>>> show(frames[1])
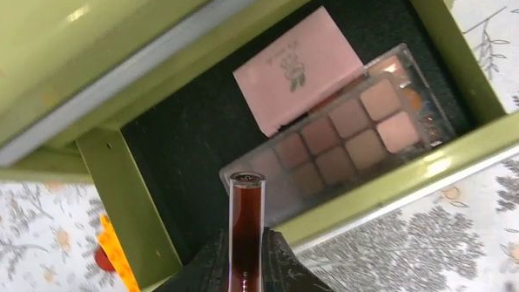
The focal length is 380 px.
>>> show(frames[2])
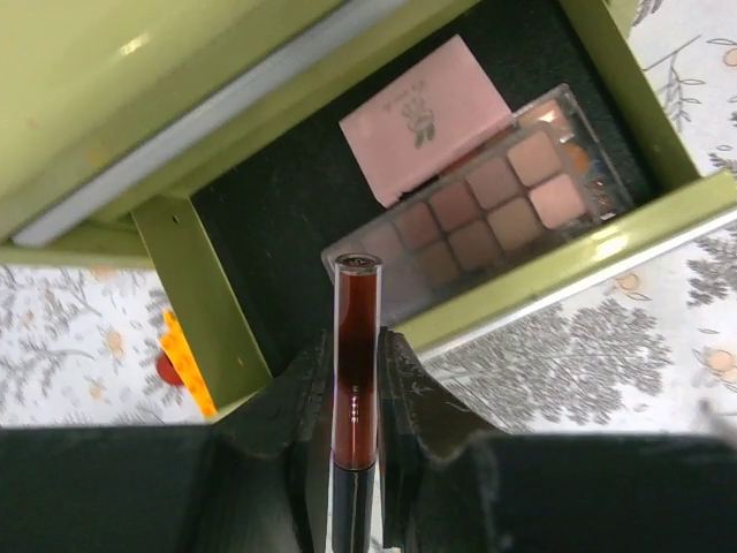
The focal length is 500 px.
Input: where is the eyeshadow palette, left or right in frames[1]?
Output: Right
